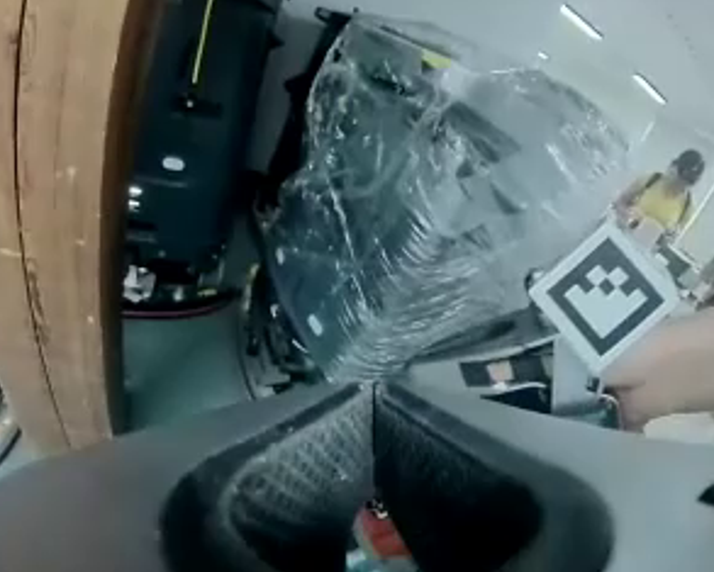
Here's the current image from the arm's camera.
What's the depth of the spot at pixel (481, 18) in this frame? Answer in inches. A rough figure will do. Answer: 65 inches, roughly.
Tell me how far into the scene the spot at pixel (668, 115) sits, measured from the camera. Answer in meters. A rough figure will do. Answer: Somewhere near 3.60 meters.
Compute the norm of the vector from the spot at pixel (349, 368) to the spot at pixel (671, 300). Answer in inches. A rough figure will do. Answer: About 29 inches, straight-line.
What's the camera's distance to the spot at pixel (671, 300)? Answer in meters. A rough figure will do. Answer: Maybe 0.18 meters.
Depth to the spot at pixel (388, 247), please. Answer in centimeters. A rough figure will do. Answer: The camera is 69 centimeters from the spot at pixel (388, 247).
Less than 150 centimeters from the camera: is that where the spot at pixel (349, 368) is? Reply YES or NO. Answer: YES
